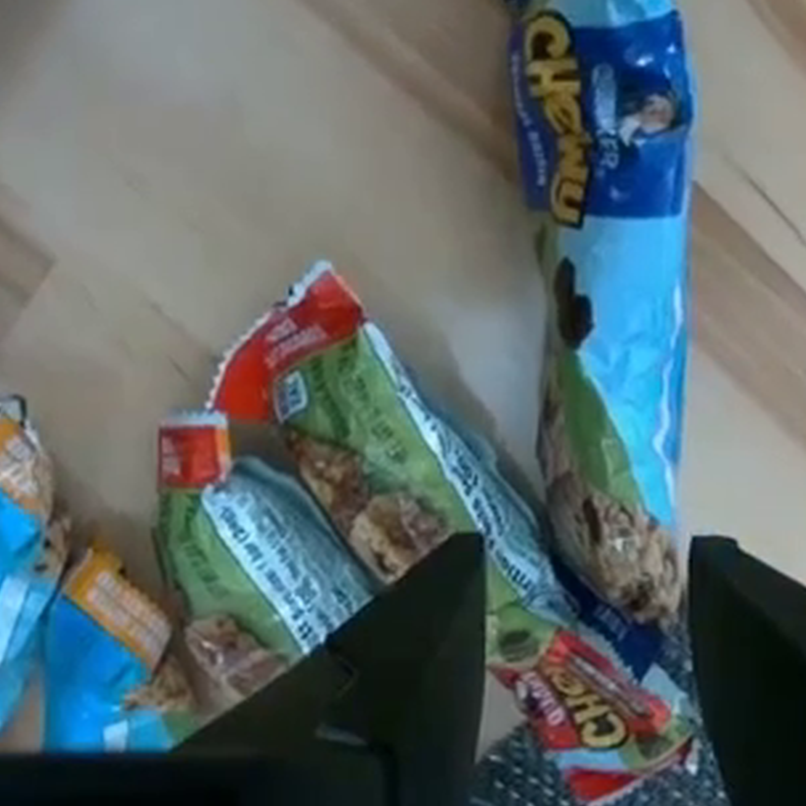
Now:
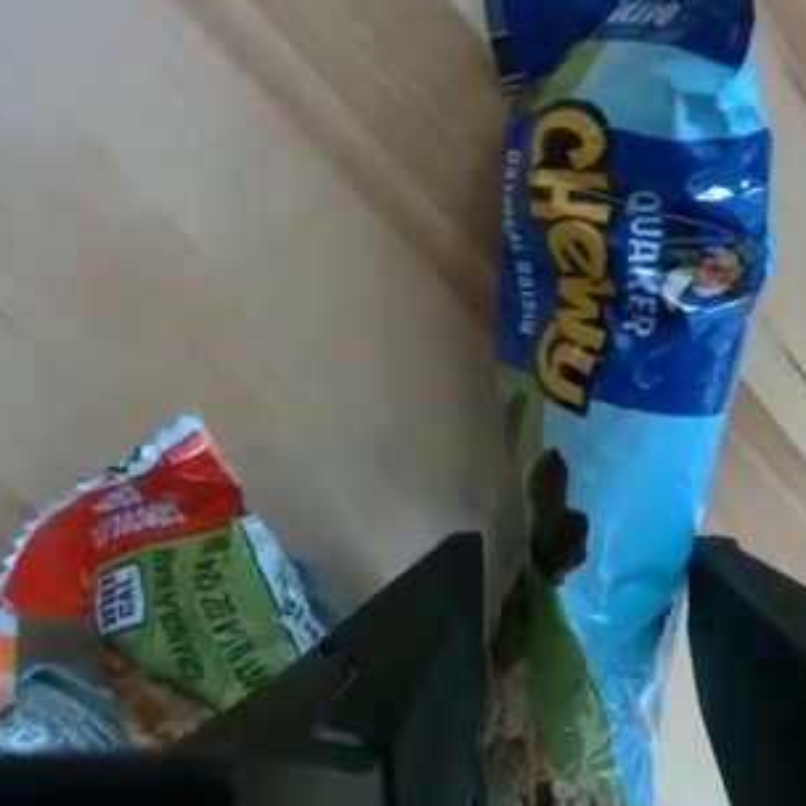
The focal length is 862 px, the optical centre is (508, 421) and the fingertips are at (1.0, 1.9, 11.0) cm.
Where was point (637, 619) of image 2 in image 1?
[641, 372]
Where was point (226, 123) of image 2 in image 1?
[322, 64]
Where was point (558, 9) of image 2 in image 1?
out of view
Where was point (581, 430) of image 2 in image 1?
[580, 238]
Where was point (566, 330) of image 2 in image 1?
[565, 173]
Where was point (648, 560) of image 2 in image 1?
[643, 327]
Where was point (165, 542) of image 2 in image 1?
[316, 351]
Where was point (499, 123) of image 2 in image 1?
[505, 35]
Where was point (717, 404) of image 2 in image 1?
[674, 207]
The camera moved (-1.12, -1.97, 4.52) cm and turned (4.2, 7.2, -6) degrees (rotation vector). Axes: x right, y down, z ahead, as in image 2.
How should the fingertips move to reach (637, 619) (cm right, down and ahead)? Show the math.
Match in image 1: (641, 372)
Lens distortion: small
Corrected for the turn = (641, 372) rotated by (-4.2, -7.2, 6) degrees = (533, 444)
Disparity in y = 444 − 619 = -175 px
Pixels from centre = 444 − 421 = 23 px
Depth = (focal length × move down − pixels from centre × move ahead) ÷ disparity = (862 × (-1.97) − 23 × 4.52) ÷ (-175) = (-1698.14 − 103.96) ÷ (-175) = -1802.1 ÷ (-175) = 10.3 cm
Right of the camera = (x − centre x) × depth ÷ focal length = (637 − 508) × 10.3 ÷ 862 = 1.5 cm
Down from the camera = (y − centre y) × depth ÷ focal length = (619 − 421) × 10.3 ÷ 862 = 2.4 cm
Offset = (right, down, depth) − fingertips = (1.5, 2.4, 10.3) − (1.0, 1.9, 11.0) = (0.5, 0.5, -0.7) cm
Is that point where the fingertips would close? yes
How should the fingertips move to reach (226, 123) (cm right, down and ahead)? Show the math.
Match in image 1: (322, 64)
Lens distortion: small, but the shift is too small to rely on once the turn is undone
Depth ≈ 10.5 cm
Right of the camera = (x − centre x) × depth ÷ focal length = (226 − 508) × 10.5 ÷ 862 = -3.4 cm
Down from the camera = (y − centre y) × depth ÷ focal length = (123 − 421) × 10.5 ÷ 862 = -3.6 cm
Offset = (right, down, depth) − fingertips = (-3.4, -3.6, 10.5) − (1.0, 1.9, 11.0) = (-4.4, -5.5, -0.5) cm
Is that point where the fingertips would close? no
